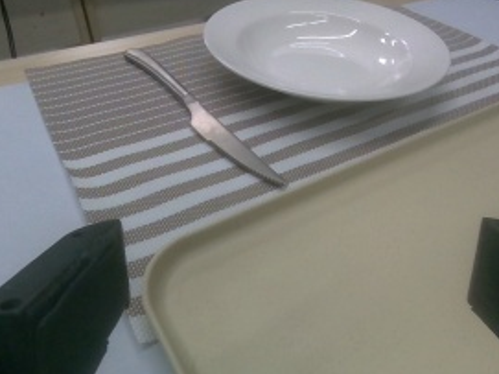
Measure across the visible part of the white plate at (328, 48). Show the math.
Actual size ≈ 20.3 cm
Edges: (208, 47), (444, 47)
Apparent size = 444 - 208 = 236 px
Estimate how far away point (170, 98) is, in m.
0.329
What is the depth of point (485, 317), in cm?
8.9
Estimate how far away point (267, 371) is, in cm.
17.6
